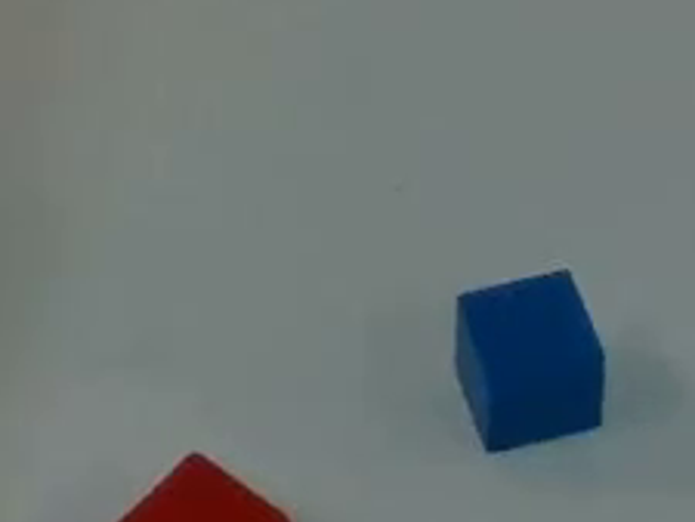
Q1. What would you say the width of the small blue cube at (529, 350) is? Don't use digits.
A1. Three centimetres

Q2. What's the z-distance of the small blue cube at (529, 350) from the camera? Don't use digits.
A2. Forty-four centimetres

